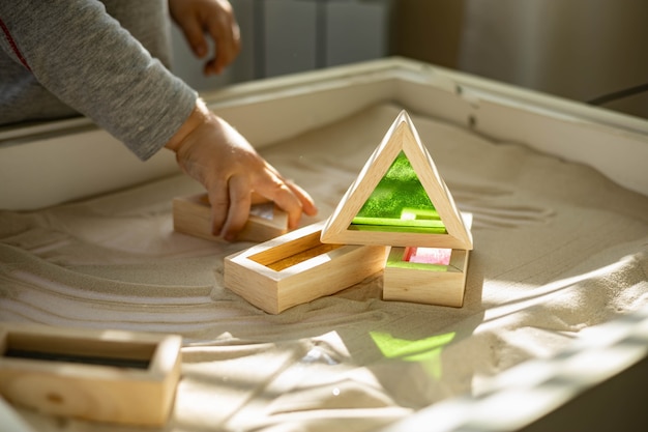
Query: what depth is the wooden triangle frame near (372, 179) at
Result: Approx. 90.5 centimeters
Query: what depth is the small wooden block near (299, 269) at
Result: Approx. 89.2 centimeters
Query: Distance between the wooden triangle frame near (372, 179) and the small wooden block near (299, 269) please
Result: Approx. 8.4 centimeters
